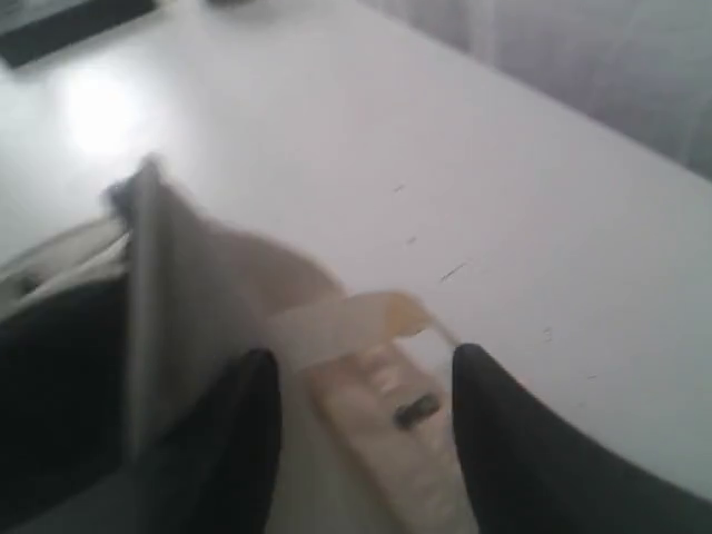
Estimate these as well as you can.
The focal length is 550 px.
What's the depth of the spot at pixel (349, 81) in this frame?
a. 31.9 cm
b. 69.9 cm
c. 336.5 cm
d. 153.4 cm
b. 69.9 cm
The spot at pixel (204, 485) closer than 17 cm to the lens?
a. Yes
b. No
a. Yes
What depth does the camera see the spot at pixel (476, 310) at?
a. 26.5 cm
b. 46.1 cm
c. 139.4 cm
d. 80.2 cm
b. 46.1 cm
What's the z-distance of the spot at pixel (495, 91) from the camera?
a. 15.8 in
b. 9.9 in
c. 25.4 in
c. 25.4 in
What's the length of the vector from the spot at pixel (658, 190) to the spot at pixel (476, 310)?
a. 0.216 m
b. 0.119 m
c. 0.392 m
a. 0.216 m
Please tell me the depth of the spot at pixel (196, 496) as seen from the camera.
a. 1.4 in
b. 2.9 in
b. 2.9 in
